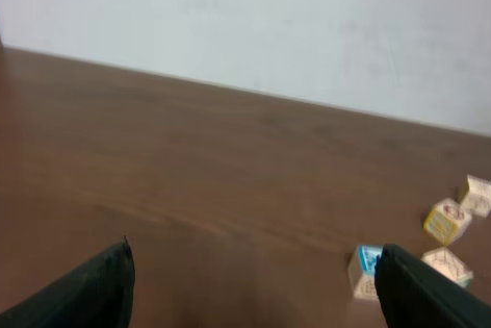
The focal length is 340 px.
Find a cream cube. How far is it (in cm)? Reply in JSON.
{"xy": [479, 193], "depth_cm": 39.0}
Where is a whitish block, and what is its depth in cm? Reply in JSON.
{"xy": [439, 258], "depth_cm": 29.3}
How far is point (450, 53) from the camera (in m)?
0.535
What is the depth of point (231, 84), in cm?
61.6
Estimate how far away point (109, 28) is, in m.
0.597
